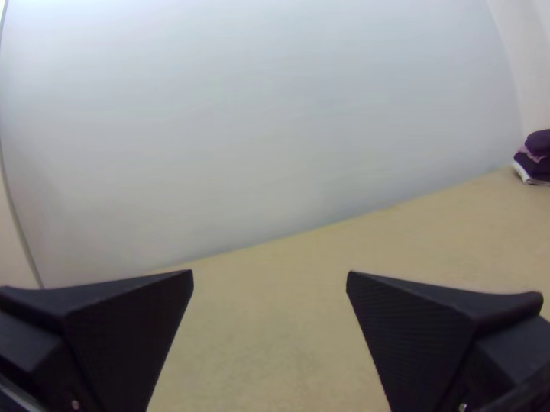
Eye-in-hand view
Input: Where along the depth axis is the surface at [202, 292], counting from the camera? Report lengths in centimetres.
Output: About 38.1cm.
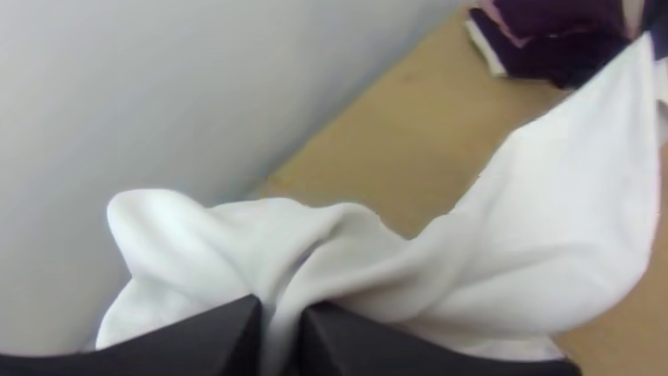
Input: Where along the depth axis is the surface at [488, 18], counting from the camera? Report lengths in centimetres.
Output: About 64.5cm.
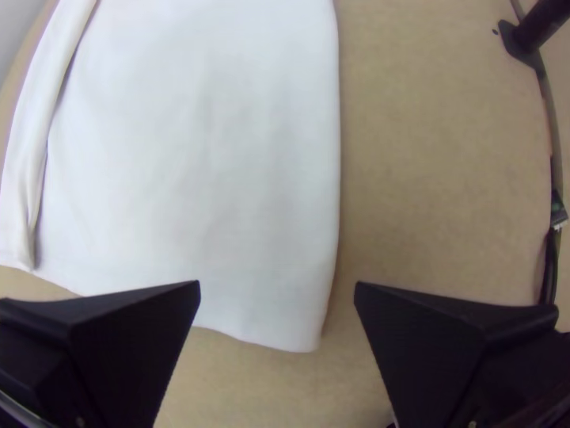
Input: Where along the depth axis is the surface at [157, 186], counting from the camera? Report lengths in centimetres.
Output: About 17.5cm.
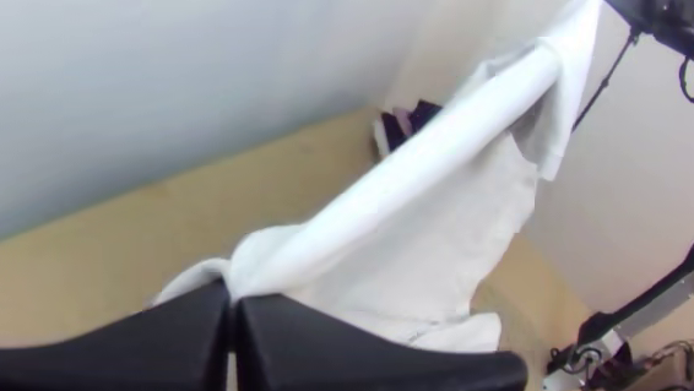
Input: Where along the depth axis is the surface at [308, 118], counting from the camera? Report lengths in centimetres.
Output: About 93.7cm.
